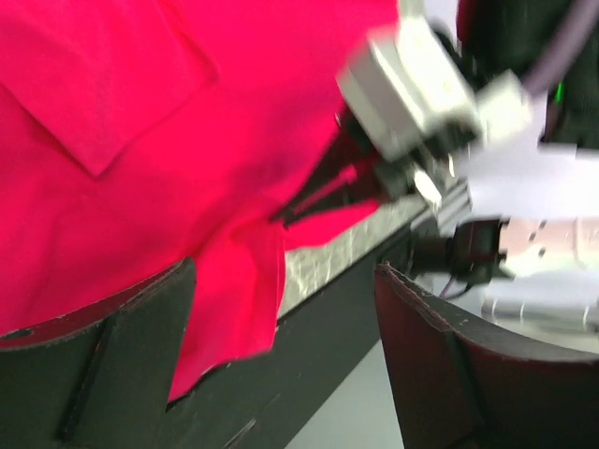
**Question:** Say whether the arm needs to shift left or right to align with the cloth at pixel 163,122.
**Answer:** left

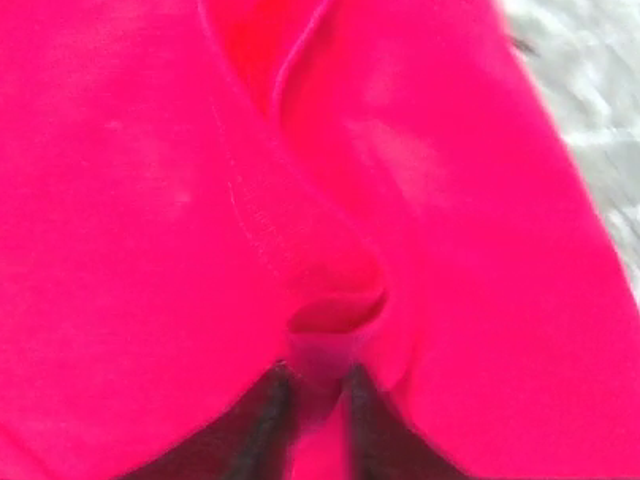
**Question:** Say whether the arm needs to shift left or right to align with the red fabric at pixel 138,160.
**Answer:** left

